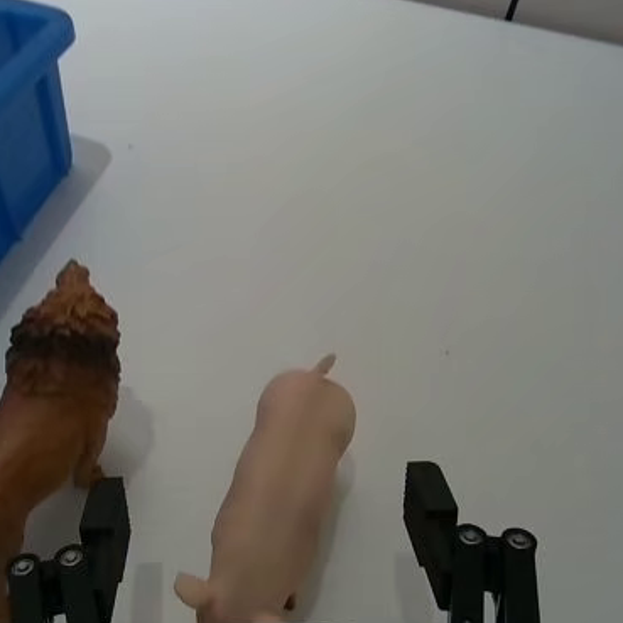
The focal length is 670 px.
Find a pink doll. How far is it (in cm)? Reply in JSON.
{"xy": [294, 421], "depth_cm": 19.9}
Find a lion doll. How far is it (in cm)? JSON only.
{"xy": [37, 421], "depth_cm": 17.7}
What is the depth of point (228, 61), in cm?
39.0
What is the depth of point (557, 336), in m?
0.271
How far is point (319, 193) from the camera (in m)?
0.321
